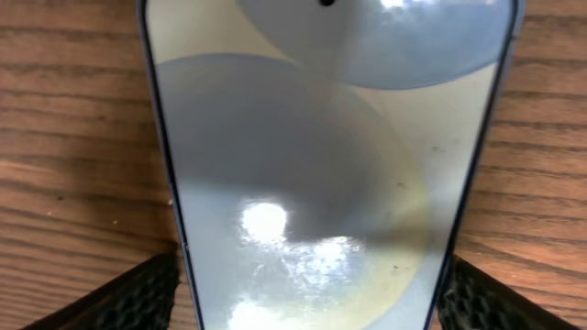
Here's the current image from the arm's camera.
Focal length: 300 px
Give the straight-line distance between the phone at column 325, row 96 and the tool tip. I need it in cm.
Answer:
About 5.6 cm
